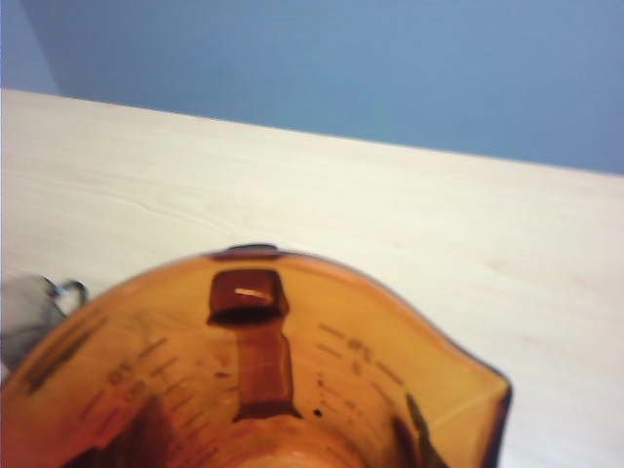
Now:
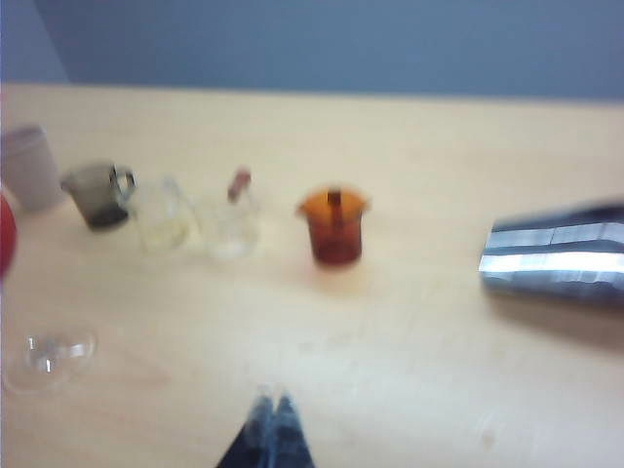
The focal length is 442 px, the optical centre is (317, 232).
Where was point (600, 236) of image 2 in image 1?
out of view
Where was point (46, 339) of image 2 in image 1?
out of view
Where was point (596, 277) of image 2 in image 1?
out of view
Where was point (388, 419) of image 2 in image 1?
out of view
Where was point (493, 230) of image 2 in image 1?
out of view
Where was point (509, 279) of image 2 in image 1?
out of view
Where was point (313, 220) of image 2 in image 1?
out of view
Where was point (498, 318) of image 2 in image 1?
out of view
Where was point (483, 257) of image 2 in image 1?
out of view
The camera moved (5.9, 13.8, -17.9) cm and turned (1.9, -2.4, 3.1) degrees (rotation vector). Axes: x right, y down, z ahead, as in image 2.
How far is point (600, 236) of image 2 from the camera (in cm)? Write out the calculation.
In image 1: out of view, so can't triangulate
Depth by eye ≈ 38.2 cm
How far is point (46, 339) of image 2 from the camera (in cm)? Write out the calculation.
In image 1: out of view, so can't triangulate
Depth by eye ≈ 38.8 cm
